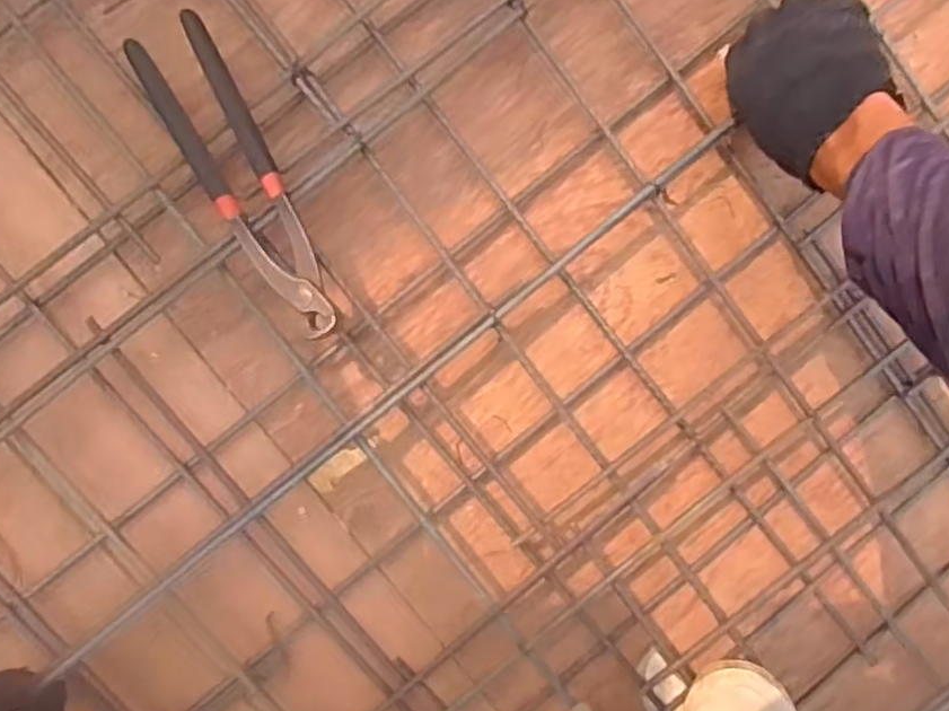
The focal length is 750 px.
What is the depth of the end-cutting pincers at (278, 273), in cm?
48.1
